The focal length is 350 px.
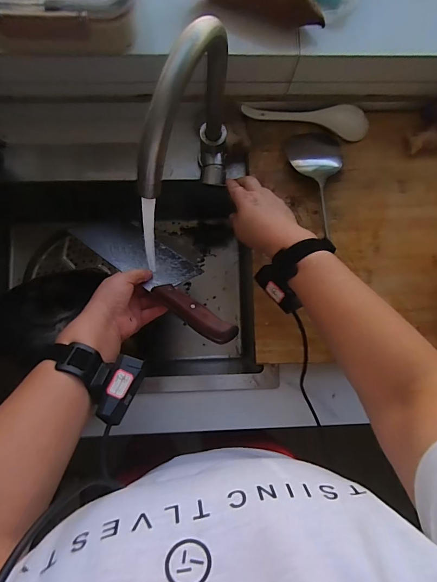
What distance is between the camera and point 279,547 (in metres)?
0.178

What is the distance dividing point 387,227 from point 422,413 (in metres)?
0.395

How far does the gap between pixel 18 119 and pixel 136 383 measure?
51.5 cm

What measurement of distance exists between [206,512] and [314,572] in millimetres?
64

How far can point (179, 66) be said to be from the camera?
0.917 ft

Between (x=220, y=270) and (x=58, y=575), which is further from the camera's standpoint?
(x=220, y=270)

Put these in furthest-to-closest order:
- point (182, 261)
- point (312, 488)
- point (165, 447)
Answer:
point (165, 447), point (182, 261), point (312, 488)

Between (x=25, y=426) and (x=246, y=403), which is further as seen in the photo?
(x=246, y=403)

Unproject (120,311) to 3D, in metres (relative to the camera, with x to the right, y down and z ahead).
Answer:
(-0.120, 0.025, 0.427)

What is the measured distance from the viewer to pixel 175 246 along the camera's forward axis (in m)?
0.647

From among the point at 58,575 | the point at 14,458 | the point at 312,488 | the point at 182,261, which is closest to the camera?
the point at 58,575

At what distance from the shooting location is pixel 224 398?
59.3 cm

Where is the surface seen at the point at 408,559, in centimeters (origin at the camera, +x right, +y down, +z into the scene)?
(9.1, 12.9, 16.7)

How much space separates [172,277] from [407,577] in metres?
0.411

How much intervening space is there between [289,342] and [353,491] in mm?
349

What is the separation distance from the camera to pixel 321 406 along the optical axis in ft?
1.870

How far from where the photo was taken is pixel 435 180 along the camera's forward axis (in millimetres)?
598

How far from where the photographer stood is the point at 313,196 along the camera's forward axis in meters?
0.581

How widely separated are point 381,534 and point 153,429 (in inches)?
17.02

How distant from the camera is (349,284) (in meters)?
0.370

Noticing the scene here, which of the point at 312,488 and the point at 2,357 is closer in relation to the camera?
the point at 312,488

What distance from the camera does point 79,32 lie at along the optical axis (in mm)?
442

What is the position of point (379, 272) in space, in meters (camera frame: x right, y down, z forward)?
(0.267, -0.031, 0.581)
